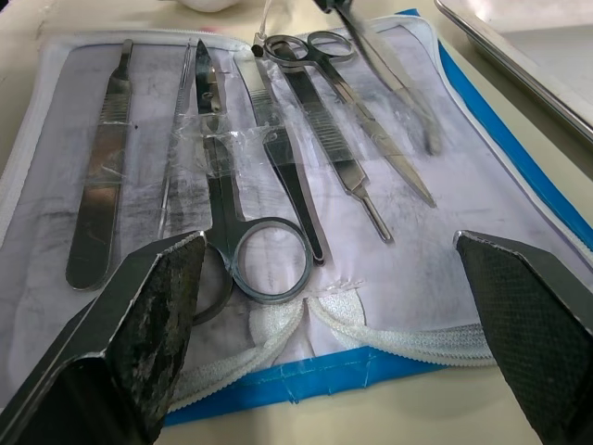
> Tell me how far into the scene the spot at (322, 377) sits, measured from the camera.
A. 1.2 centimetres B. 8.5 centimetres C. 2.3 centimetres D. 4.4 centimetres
B
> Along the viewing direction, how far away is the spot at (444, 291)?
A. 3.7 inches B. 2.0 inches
A
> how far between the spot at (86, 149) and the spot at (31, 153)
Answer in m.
0.019 metres
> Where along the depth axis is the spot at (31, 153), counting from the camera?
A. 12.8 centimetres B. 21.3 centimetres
A
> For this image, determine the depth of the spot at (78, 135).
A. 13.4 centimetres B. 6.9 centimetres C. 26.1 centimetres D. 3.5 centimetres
A
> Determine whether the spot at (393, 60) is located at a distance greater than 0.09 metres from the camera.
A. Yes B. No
A
